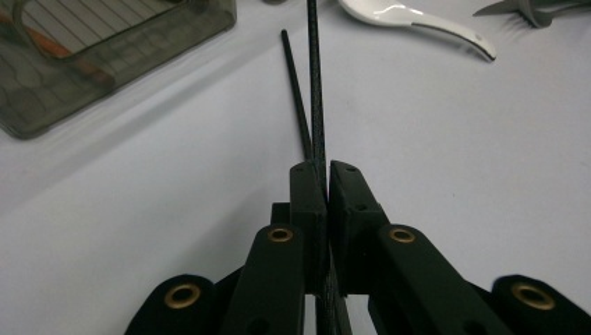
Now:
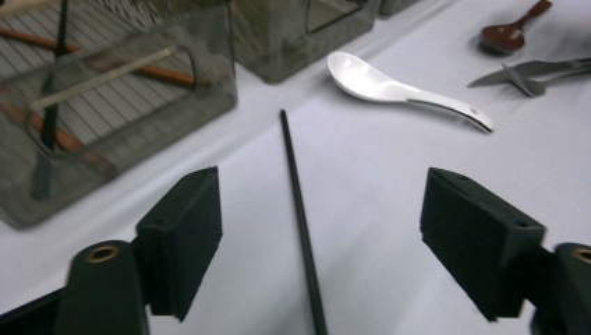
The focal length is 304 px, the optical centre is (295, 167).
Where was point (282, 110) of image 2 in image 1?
[283, 31]
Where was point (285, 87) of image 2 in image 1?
[285, 7]
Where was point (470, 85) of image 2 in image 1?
[476, 14]
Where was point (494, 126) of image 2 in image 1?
[496, 54]
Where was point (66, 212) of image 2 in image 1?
[65, 124]
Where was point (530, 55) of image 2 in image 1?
out of view
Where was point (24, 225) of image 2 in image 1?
[23, 134]
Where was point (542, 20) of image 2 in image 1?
out of view
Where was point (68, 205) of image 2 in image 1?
[68, 118]
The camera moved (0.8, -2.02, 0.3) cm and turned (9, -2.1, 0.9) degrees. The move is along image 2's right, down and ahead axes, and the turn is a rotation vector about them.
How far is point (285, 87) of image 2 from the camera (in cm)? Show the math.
In image 1: (285, 7)
Lens distortion: small
Without the rotation = (285, 7) rotated by (-9, 2.1, -0.9) degrees = (294, 64)
Disparity in y = 64 - 87 = -23 px
Pixels from centre = 64 - 167 = -103 px
Depth = (focal length * move down - pixels from centre * move ahead) / disparity = (304 * (-2.02) - (-103) * 0.3) / (-23) = (-614.08 - (-30.9)) / (-23) = -583.18 / (-23) = 25.4 cm
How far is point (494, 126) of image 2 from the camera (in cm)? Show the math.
In image 1: (496, 54)
Lens distortion: small
Without the rotation = (496, 54) rotated by (-9, 2.1, -0.9) degrees = (501, 101)
Disparity in y = 101 - 126 = -25 px
Pixels from centre = 101 - 167 = -66 px
Depth = (focal length * move down - pixels from centre * move ahead) / disparity = (304 * (-2.02) - (-66) * 0.3) / (-25) = (-614.08 - (-19.8)) / (-25) = -594.28 / (-25) = 23.8 cm
